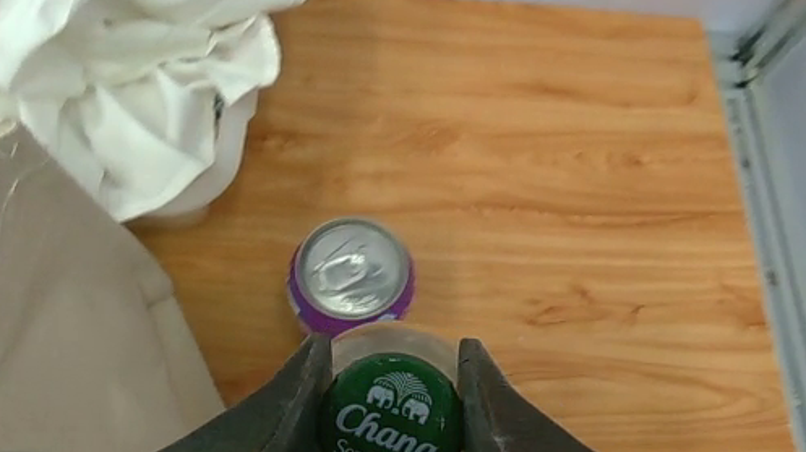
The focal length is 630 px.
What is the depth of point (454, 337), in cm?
42.1
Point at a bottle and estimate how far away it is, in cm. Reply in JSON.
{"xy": [391, 410], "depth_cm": 10.1}
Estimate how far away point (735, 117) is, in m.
0.551
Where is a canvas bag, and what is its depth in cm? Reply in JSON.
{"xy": [52, 345], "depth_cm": 23.8}
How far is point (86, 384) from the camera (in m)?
0.257
